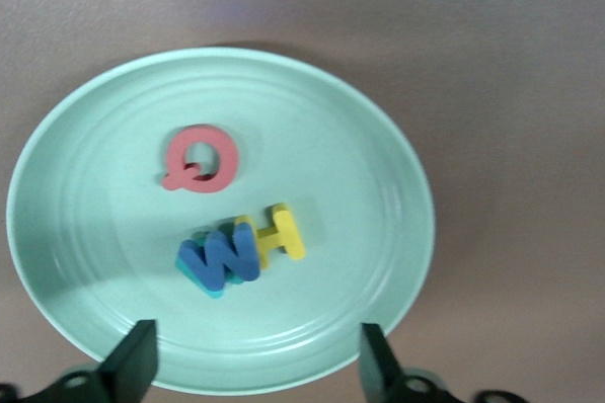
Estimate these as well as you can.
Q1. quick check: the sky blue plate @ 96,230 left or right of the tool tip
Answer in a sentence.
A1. I'd say left.

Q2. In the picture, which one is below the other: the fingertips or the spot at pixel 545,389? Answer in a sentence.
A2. The spot at pixel 545,389 appears below the fingertips in the picture.

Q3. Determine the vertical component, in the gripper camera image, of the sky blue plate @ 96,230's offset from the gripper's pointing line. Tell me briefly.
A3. Should be 42 mm up.

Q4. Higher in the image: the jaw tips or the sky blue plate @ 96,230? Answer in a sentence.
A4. In the image, the sky blue plate @ 96,230 appears higher than the jaw tips.

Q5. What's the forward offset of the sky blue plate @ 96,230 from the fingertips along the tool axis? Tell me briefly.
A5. 41 mm in the pointing direction.

